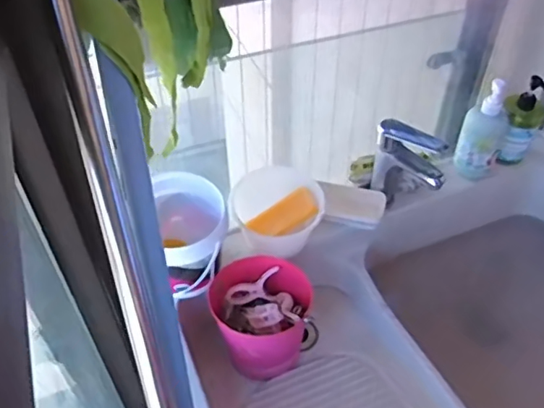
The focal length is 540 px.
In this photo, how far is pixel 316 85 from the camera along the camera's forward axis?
1013mm

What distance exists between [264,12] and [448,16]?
15.12 inches

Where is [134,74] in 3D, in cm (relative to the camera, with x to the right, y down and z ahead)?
(-12.7, -11.9, 49.9)

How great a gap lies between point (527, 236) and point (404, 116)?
0.34 metres

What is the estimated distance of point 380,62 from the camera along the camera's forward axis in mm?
1052

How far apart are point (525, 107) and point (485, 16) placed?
0.584ft

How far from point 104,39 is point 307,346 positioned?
61.5 centimetres

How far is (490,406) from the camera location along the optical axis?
105.6 centimetres

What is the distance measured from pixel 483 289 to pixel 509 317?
0.231 ft

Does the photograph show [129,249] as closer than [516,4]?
Yes

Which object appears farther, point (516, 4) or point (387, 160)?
point (516, 4)

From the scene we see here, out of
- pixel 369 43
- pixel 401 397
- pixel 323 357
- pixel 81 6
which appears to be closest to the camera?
pixel 81 6

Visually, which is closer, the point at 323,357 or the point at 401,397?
the point at 401,397

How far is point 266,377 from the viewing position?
33.81 inches

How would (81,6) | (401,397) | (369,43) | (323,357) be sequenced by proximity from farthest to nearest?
(369,43)
(323,357)
(401,397)
(81,6)

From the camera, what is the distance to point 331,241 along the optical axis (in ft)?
3.13

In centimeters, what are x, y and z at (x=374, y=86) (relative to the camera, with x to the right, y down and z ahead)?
(20.3, -23.3, 107.3)

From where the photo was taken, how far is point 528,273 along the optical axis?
1050 mm

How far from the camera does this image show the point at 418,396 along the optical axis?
0.79m

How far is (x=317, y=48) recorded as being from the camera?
0.98 metres

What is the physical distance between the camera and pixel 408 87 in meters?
1.12

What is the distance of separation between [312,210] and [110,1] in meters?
0.49

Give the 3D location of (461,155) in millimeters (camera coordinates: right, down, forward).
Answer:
(351, -90, 1000)
